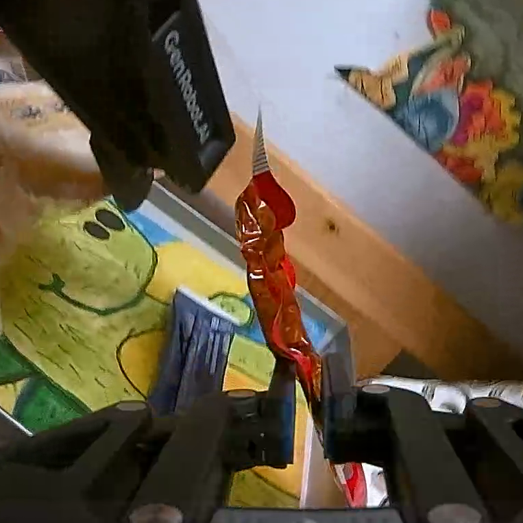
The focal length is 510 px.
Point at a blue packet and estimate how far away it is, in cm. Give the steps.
Position in the image: (195, 354)
Edges: (164, 348), (227, 364)
Size in pixels = sqrt((227 - 164)^2 + (364 - 348)^2) = 65 px
Real size: about 3.5 cm
Depth = focal length * real size / size in pixels = 510 * 3.5 / 65 = 27.5 cm
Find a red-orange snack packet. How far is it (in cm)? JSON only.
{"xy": [271, 265], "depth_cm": 14.8}
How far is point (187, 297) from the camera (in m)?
0.304
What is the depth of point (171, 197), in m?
0.364
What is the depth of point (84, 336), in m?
0.229
